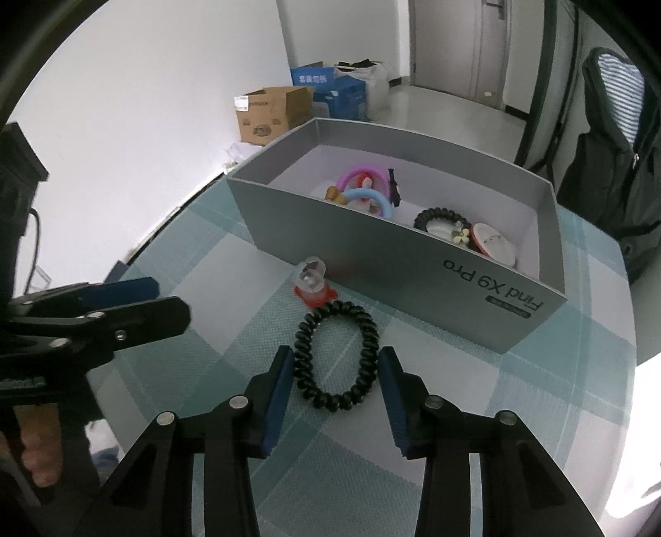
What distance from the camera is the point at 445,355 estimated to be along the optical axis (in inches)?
4.93

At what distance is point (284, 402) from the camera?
0.091 metres

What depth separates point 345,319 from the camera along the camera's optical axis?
143 mm

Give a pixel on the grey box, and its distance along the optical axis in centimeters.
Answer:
(397, 273), 11.7 centimeters

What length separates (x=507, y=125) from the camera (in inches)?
48.69

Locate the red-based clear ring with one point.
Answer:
(313, 285)

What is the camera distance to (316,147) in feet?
0.614

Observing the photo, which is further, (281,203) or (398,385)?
(281,203)

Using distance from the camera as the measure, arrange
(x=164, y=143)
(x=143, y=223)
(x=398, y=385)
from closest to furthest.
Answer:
1. (x=398, y=385)
2. (x=164, y=143)
3. (x=143, y=223)

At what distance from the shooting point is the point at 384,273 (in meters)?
0.122

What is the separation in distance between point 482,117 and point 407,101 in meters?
0.555

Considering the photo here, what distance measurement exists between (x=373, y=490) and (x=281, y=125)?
962 millimetres

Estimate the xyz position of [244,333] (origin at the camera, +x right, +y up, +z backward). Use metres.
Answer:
(-0.056, -0.028, -0.144)

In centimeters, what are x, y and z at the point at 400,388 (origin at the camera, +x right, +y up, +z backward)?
(2.3, -3.7, -8.5)

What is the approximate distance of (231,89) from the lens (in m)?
0.722

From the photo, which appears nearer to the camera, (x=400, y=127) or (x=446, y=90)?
(x=400, y=127)

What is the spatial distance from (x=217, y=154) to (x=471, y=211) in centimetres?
103.1

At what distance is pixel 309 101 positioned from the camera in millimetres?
771

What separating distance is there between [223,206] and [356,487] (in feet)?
0.781
